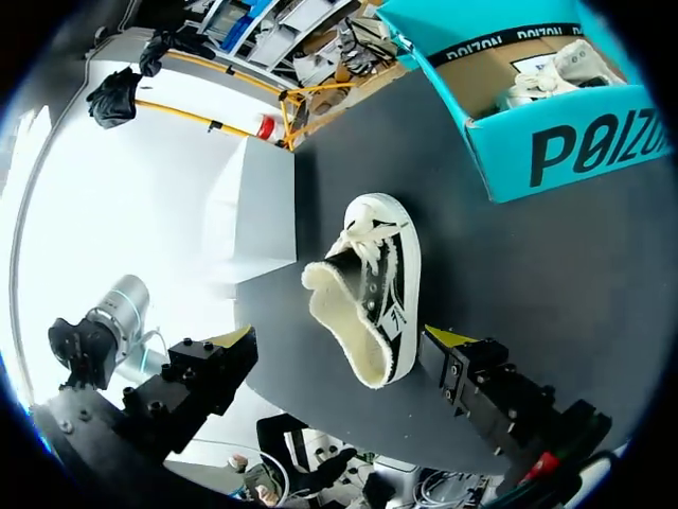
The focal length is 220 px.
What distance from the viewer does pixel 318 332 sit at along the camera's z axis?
0.399m

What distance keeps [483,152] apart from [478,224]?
126 mm

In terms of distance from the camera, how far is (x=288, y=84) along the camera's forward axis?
5.739 feet

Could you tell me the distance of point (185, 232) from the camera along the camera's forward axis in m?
1.305

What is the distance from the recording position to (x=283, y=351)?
47.7 cm

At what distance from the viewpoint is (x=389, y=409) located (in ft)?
0.890

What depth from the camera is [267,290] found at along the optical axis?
21.70 inches

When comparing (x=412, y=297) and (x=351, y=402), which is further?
(x=351, y=402)

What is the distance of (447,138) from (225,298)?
164.1 centimetres

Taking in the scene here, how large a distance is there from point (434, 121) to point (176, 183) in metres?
1.701

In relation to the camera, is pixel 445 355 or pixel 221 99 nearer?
pixel 445 355

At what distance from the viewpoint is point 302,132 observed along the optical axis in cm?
154.2

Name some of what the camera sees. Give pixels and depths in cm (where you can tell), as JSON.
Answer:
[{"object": "shoe", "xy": [371, 280], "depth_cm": 22.7}, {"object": "shoebox", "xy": [551, 148]}]

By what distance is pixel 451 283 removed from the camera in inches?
9.59

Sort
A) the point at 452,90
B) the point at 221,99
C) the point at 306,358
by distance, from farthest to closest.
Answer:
the point at 221,99 > the point at 306,358 > the point at 452,90

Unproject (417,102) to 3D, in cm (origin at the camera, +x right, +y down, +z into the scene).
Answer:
(13.0, -25.3, 29.7)

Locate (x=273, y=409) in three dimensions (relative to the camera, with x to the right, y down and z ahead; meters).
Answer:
(-0.569, 1.340, 1.500)

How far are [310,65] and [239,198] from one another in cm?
212.3
